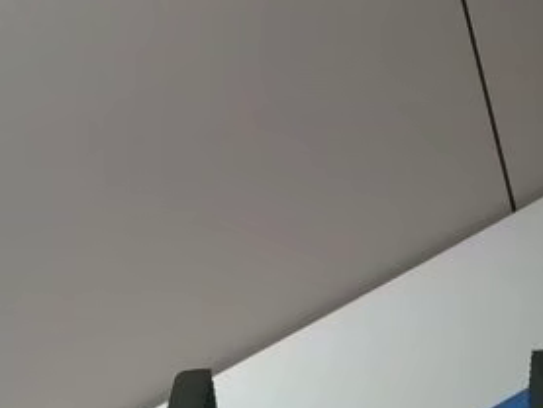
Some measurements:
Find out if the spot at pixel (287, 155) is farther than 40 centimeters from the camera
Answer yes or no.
Yes

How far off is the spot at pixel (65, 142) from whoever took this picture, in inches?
The depth is 19.4 inches.

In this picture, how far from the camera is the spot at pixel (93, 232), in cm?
Approximately 51.4 centimeters.

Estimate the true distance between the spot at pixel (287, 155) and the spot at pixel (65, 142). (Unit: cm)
Looks like 15.3 centimeters.

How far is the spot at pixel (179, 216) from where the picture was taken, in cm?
It's about 53.4 centimeters away.

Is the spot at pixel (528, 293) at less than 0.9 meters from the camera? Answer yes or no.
Yes

